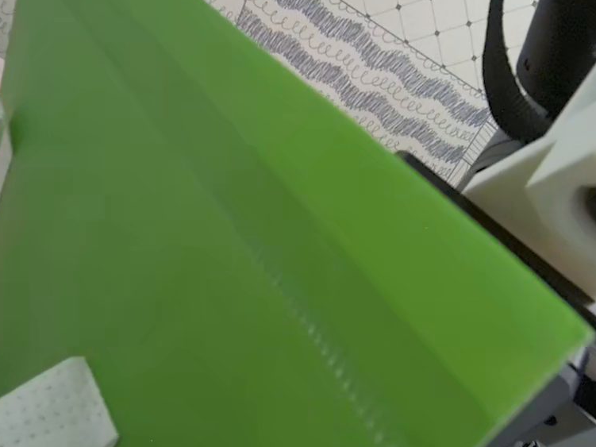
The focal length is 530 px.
Input: Pixel (259, 386) vs pixel (157, 56): is the first one nearer the camera?
[A] Yes
[B] No
Output: [A]
Input: Pixel (410, 284) vs pixel (259, 227): is the first one nearer the camera?
[A] No
[B] Yes
Output: [B]
Input: What is the distance between the camera and pixel (205, 429)?
[A] 8.4 cm
[B] 14.9 cm
Output: [A]
Input: Distance of pixel (277, 313) from the lens?
[A] 3.1 cm
[B] 4.9 cm
[C] 8.0 cm
Output: [C]
